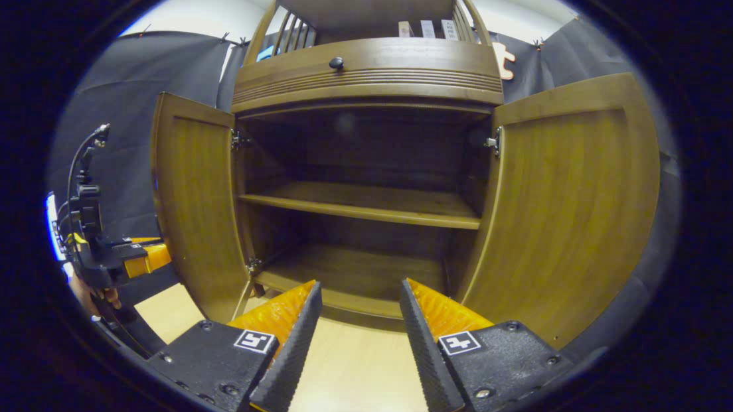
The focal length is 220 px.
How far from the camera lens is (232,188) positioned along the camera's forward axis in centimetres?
42.3

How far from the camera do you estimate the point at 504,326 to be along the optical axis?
0.066 m

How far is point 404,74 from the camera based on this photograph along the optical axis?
29.1cm

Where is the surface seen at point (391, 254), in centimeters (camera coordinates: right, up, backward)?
(9.2, -20.2, -76.0)

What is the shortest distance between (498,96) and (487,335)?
0.368m

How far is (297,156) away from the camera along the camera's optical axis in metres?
0.670

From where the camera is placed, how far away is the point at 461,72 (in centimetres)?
26.6

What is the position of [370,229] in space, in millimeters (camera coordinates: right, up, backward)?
(14, -99, -773)

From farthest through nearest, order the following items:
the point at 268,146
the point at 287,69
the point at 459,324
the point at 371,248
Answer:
the point at 371,248 → the point at 268,146 → the point at 287,69 → the point at 459,324

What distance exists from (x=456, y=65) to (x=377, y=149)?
1.314ft

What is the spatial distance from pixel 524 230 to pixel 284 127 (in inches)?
25.90

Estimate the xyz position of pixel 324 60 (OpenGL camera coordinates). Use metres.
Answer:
(-0.081, 0.323, -0.319)

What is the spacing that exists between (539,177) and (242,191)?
0.578m

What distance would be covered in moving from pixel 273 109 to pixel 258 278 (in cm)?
51.8

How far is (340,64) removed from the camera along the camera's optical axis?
0.299 m

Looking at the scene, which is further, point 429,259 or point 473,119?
point 429,259

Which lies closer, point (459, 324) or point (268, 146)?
point (459, 324)

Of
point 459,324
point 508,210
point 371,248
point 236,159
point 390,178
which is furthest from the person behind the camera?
point 371,248

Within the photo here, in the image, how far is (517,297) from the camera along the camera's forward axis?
0.200 m

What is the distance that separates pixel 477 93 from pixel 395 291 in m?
0.570

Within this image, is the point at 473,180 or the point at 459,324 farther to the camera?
the point at 473,180

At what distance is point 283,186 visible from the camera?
57.5 cm

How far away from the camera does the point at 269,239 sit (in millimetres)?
611
